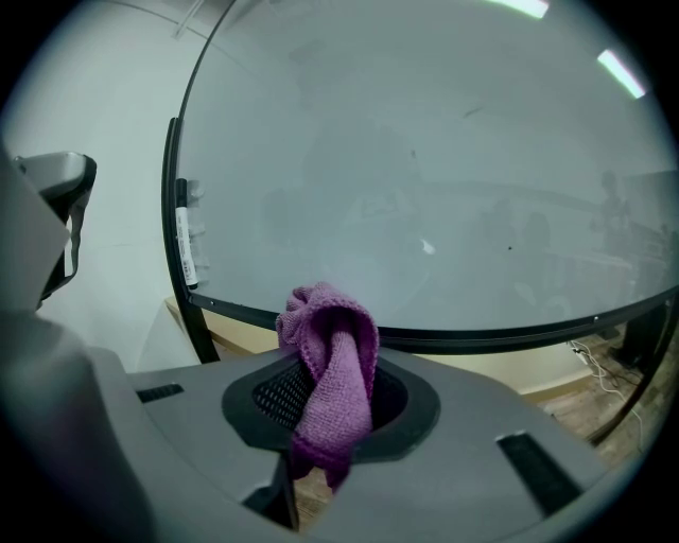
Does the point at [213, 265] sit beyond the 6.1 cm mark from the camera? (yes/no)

yes

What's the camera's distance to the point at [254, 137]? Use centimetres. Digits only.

10

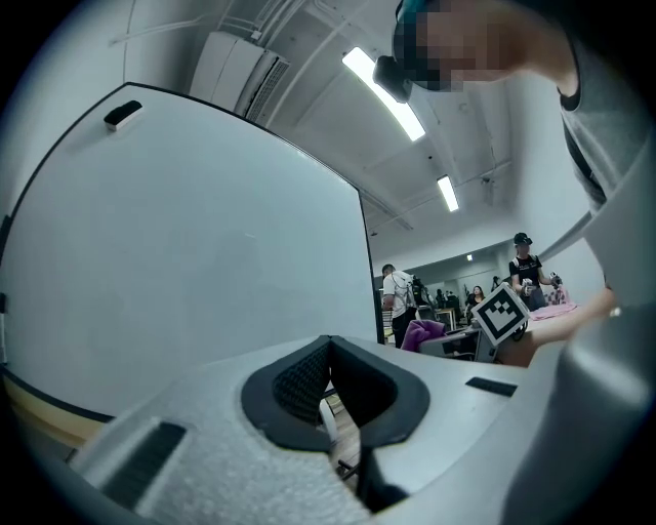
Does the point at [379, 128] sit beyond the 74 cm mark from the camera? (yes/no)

yes

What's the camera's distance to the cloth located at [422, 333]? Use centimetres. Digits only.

23

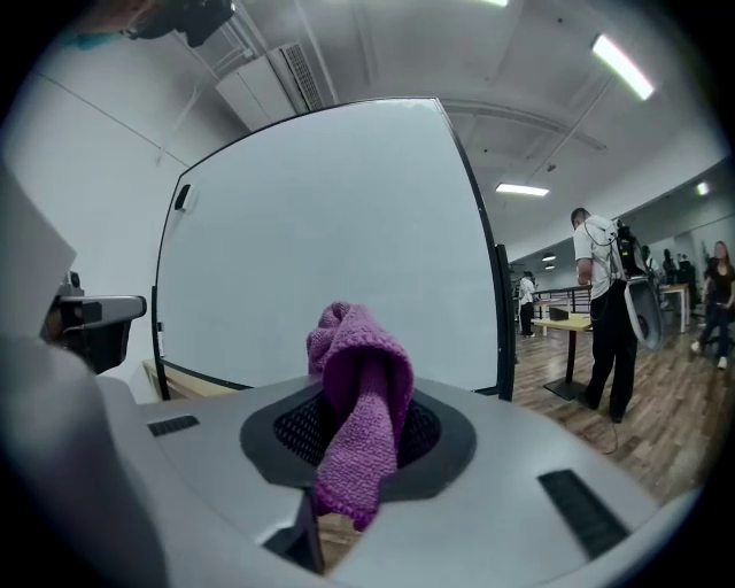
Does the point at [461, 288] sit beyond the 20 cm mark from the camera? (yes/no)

yes

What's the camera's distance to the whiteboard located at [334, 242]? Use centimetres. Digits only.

36

